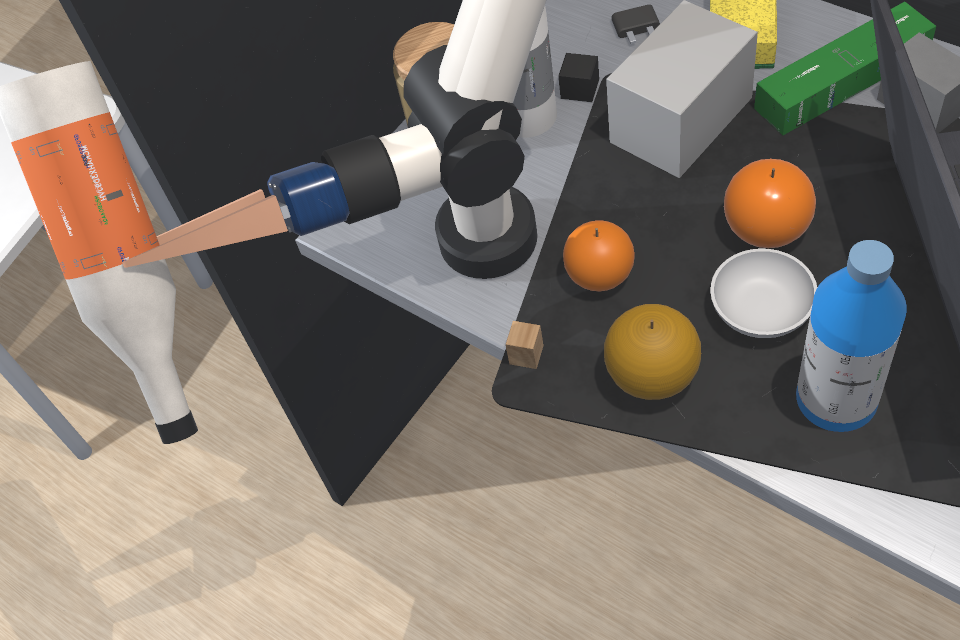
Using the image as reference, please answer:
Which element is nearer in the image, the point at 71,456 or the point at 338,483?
the point at 338,483

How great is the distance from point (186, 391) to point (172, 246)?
1.214 m

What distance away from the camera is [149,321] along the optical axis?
3.000 feet

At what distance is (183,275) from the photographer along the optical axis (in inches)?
86.86

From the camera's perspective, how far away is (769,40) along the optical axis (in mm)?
1179

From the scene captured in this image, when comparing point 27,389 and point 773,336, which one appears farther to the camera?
point 27,389

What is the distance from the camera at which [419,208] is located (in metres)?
1.168

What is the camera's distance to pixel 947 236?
88.5 cm

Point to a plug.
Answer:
[635, 22]

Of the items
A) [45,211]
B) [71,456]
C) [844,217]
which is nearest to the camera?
[45,211]

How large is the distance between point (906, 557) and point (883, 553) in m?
0.018

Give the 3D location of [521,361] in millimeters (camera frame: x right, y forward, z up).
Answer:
(37, 1041, -37)

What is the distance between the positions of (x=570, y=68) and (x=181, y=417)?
53.1cm

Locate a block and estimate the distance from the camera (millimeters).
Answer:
(578,77), 1190 millimeters

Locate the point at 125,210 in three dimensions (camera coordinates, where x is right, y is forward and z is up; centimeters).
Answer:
(-26.9, 89.8, 8.3)

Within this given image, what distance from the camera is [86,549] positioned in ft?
6.291

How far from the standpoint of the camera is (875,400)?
0.947 metres

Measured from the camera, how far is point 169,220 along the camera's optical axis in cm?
201.5

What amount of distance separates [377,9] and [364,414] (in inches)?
26.30
